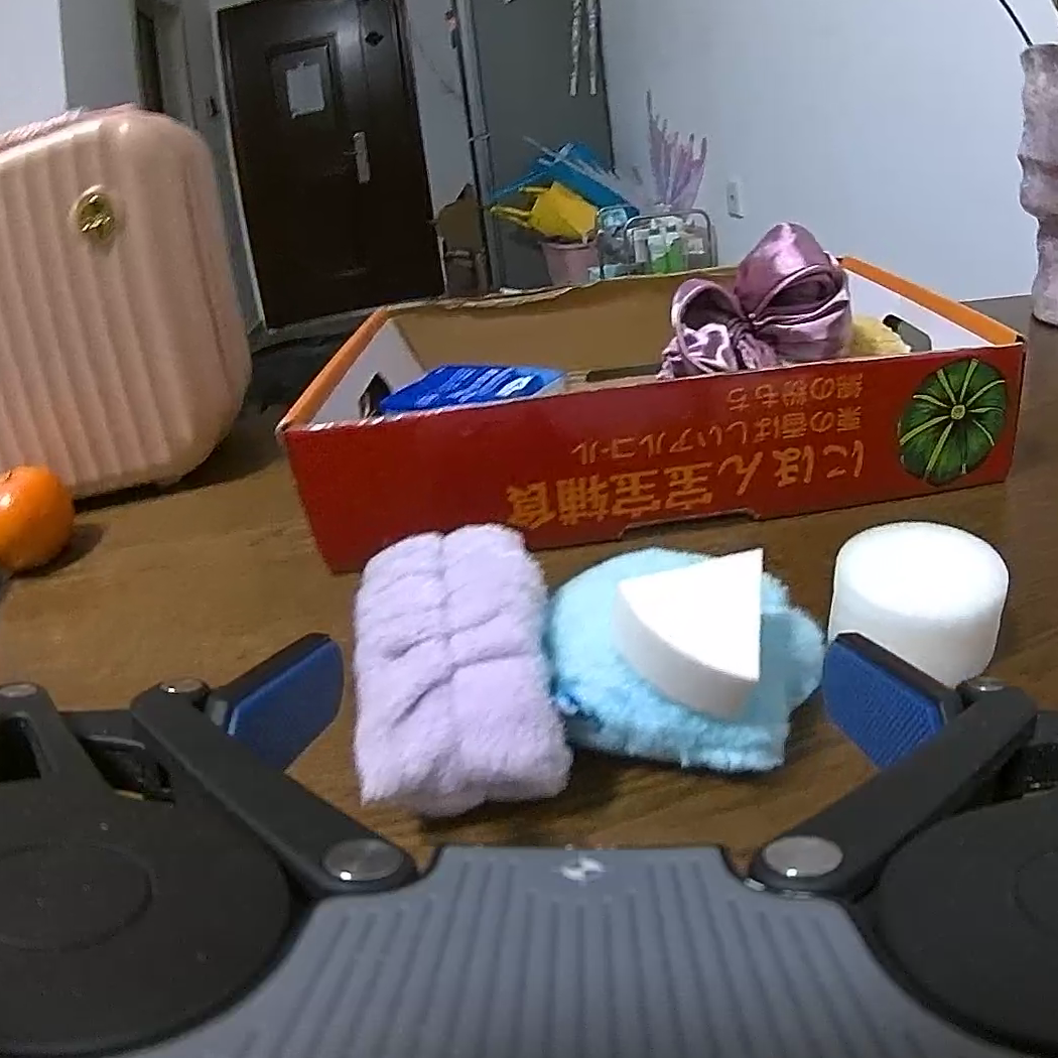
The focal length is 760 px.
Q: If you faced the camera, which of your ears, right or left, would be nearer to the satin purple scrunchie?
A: left
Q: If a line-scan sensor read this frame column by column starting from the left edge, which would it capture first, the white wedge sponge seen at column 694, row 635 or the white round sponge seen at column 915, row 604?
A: the white wedge sponge
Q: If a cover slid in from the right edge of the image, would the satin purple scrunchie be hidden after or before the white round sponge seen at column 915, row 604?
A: after
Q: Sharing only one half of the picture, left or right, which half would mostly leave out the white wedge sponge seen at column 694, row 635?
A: left
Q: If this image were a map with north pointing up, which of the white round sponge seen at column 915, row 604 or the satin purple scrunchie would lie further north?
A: the satin purple scrunchie
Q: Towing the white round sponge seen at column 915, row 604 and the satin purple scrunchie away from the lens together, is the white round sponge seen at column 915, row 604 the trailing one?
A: yes
